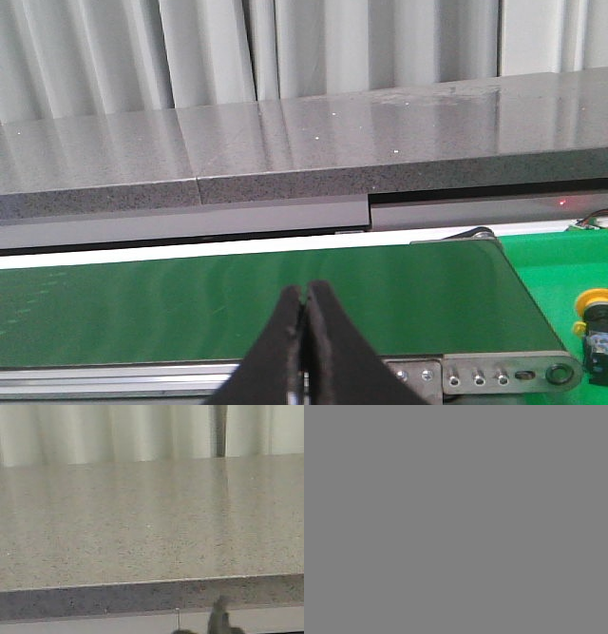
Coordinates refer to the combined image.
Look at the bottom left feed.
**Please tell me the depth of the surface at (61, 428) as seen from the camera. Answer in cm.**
Approx. 123.7 centimeters.

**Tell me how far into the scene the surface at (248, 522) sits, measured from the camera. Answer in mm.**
Approx. 790 millimeters.

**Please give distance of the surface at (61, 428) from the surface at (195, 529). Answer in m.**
Approx. 0.574 meters.

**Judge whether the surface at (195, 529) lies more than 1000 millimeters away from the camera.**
No.

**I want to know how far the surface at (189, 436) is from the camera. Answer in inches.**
Approx. 48.0 inches.

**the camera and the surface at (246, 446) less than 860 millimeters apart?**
No.

